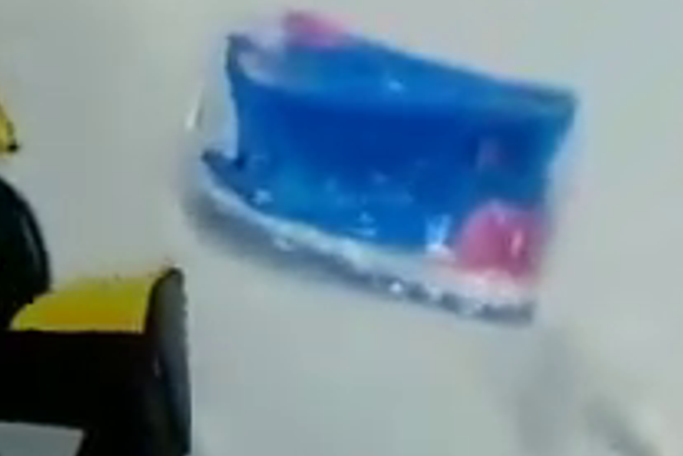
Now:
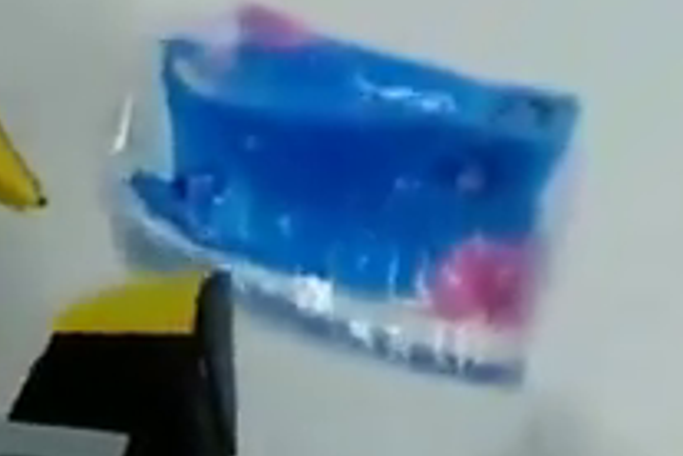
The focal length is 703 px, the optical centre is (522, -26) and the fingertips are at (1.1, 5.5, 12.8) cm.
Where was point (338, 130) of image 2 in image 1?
[374, 114]
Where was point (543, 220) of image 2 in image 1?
[550, 191]
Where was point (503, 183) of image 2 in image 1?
[515, 161]
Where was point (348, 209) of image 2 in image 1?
[383, 181]
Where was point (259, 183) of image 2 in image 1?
[308, 159]
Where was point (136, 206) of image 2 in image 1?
[207, 178]
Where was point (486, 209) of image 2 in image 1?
[501, 182]
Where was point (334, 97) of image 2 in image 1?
[371, 87]
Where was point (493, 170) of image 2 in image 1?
[506, 149]
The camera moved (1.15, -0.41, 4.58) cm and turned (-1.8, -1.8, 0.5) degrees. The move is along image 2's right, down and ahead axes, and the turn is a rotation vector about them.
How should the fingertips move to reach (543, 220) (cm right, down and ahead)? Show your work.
In image 1: (550, 191)
Lens distortion: small
Corrected for the turn = (550, 191) rotated by (1.8, 1.8, -0.5) degrees = (574, 167)
Parallax in y = 167 - 220 = -53 px
Pixels from centre = 167 - (-26) = 193 px
Depth = (focal length * move down - pixels from centre * move ahead) / parallax = (703 * (-0.41) - 193 * 4.58) / (-53) = (-288.23 - 883.94) / (-53) = -1172.17 / (-53) = 22.1 cm
Right of the camera ≈ 0.7 cm
Down from the camera ≈ 8.1 cm
From the fingertips = (right, down, depth) - fingertips = (0.7, 8.1, 22.1) - (1.1, 5.5, 12.8) = (-0.4, 2.6, 9.3) cm
If I closed now, would that point be between the fingertips? no
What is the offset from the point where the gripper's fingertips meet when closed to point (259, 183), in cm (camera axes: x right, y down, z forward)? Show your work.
In image 1: (308, 159)
Lens distortion: too large to triangulate
Depth by eye ≈ 19.7 cm
Right of the camera ≈ -8.1 cm
Down from the camera ≈ 6.4 cm
From the fingertips = (right, down, depth) - fingertips = (-8.1, 6.4, 19.7) - (1.1, 5.5, 12.8) = (-9.2, 0.9, 6.9) cm
If I closed now, would that point be between the fingertips? no
